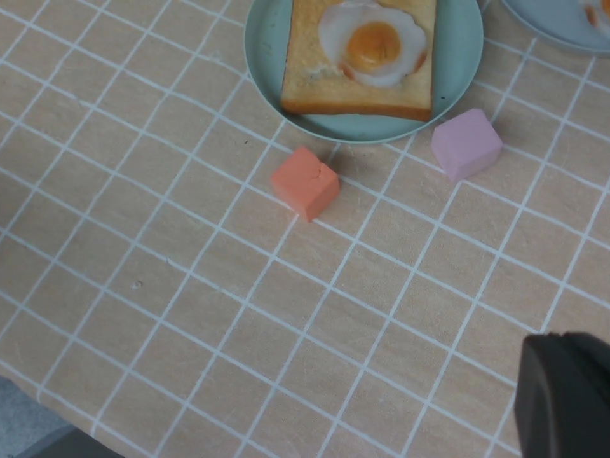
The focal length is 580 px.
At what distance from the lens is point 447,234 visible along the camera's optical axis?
1.385ft

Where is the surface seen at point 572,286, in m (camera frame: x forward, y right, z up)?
(0.402, 0.189, -0.041)

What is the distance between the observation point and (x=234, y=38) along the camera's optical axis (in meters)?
0.49

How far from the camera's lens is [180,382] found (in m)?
0.41

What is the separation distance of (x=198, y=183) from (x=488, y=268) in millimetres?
229

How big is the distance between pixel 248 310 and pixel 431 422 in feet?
0.49

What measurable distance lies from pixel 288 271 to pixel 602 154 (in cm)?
25.1

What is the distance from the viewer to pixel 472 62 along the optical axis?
0.44m

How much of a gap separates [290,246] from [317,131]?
0.09m

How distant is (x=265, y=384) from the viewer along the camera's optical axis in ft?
1.32

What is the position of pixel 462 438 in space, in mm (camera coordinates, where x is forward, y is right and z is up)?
(379, 105, -140)

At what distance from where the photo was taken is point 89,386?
415mm

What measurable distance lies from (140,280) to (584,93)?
0.37m

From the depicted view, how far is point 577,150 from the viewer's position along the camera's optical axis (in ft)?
1.42

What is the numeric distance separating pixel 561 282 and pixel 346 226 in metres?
0.16

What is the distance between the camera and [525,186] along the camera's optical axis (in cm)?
42.7

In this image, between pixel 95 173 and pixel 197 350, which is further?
pixel 95 173

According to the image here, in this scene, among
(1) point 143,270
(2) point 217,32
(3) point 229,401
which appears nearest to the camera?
(3) point 229,401

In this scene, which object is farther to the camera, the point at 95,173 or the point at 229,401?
the point at 95,173

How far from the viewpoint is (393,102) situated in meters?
0.43

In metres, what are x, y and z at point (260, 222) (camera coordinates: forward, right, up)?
(0.439, -0.033, 0.005)

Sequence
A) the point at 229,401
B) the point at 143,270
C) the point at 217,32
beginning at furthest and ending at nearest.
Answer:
the point at 217,32, the point at 143,270, the point at 229,401
